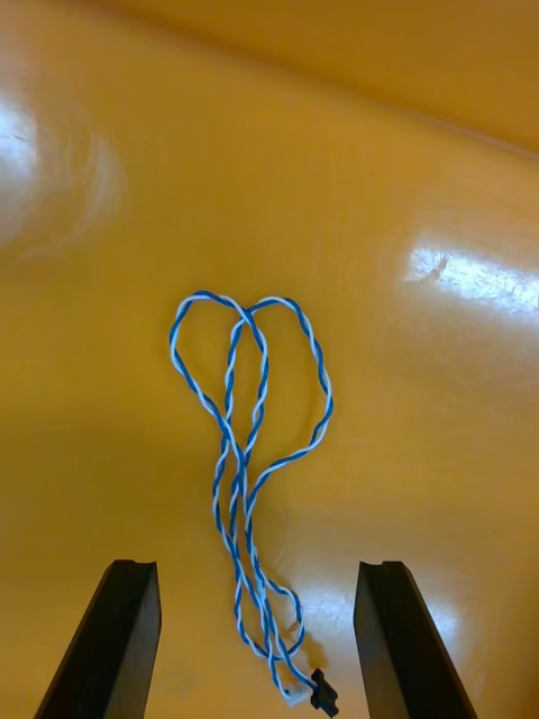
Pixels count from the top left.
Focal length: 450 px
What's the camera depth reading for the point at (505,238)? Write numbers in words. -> twelve centimetres
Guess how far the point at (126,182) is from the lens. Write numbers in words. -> twelve centimetres
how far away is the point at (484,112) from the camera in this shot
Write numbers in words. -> eleven centimetres
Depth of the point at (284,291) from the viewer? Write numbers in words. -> twelve centimetres
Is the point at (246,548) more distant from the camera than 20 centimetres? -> no
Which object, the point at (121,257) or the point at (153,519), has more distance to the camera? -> the point at (153,519)
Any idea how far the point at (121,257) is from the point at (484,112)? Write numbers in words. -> ten centimetres
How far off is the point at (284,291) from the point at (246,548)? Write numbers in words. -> eight centimetres
